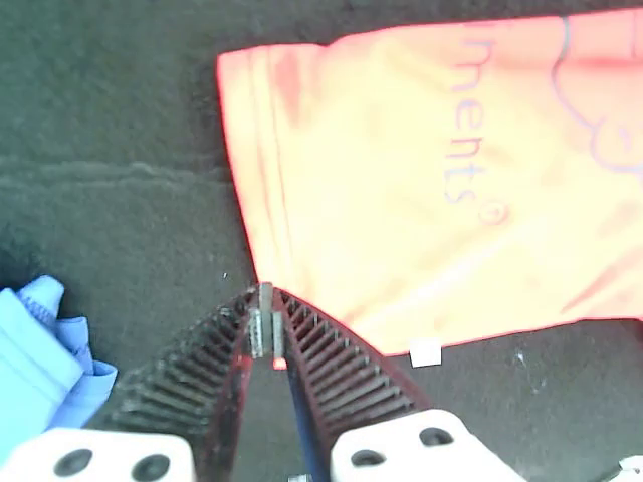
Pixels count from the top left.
| depth of the surface at column 112, row 155 | 0.175 m |
| the surface at column 231, row 203 to the surface at column 395, row 424 depth separation | 0.103 m |
| the surface at column 111, row 172 distance from the surface at column 355, row 371 | 0.130 m |
| distance from the surface at column 112, row 155 to the surface at column 231, row 203 | 0.048 m |
